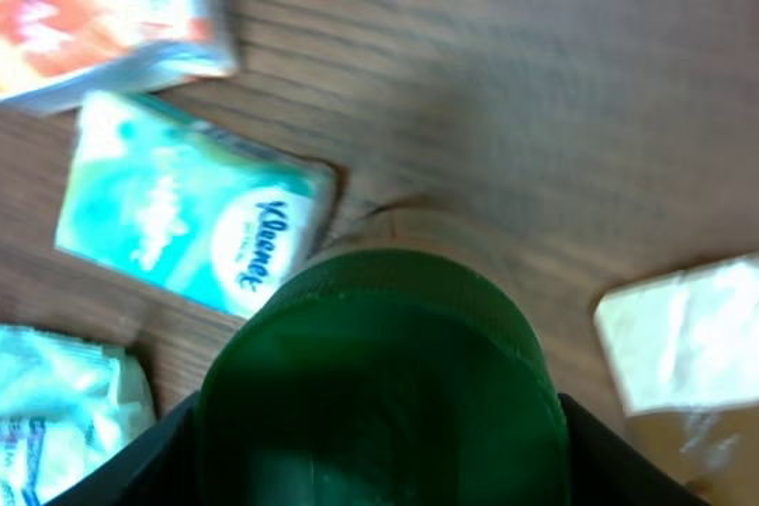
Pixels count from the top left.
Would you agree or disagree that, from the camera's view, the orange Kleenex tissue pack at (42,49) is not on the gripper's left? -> disagree
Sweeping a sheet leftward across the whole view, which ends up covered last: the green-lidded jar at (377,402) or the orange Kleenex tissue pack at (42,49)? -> the orange Kleenex tissue pack
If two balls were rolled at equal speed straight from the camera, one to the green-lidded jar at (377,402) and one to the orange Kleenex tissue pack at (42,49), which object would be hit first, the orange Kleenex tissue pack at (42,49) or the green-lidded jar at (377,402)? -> the green-lidded jar
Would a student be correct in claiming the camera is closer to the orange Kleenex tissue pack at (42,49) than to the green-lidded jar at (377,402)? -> no
